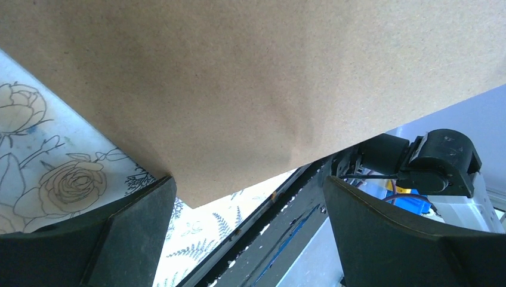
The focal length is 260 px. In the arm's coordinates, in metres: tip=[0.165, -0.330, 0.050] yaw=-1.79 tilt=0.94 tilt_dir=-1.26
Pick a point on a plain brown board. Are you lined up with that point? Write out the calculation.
Plain brown board: pixel (231, 89)
Where the gripper would land if lowered straight down: (222, 165)
Gap right in the image ≈ 0.001 m
Gap up in the image ≈ 0.049 m
Image right, in the arm's axes = (cos(yaw), sin(yaw)) = (cos(-1.79), sin(-1.79)) = (-0.217, -0.976)
Image up, in the arm's axes = (-sin(yaw), cos(yaw)) = (0.976, -0.217)
Move = gap right × image right + gap up × image up = 0.001 × (-0.217, -0.976) + 0.049 × (0.976, -0.217) = (0.048, -0.012) m
Goal = tip + move = (0.165, -0.330) + (0.048, -0.012) = (0.213, -0.342) m
Distance to move = √(0.048² + (-0.012)²) = 0.049 m
Lined up (within 0.02 m)? 0.049 ≥ 0.02, so no
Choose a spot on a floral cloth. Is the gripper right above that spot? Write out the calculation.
Floral cloth: pixel (67, 173)
Where the gripper would land if lowered straight down: (222, 165)
Gap right in the image ≈ -0.076 m
Gap up in the image ≈ 0.023 m, ignoring height (the point only appears below the landing spot because of the viewpoint)
Image right, in the arm's axes = (cos(yaw), sin(yaw)) = (cos(-1.79), sin(-1.79)) = (-0.217, -0.976)
Image up, in the arm's axes = (-sin(yaw), cos(yaw)) = (0.976, -0.217)
Move = gap right × image right + gap up × image up = -0.076 × (-0.217, -0.976) + 0.023 × (0.976, -0.217) = (0.039, 0.069) m
Goal = tip + move = (0.165, -0.330) + (0.039, 0.069) = (0.204, -0.261) m
Distance to move = √(0.039² + 0.069²) = 0.079 m
Lined up (within 0.02 m)? 0.079 ≥ 0.02, so no
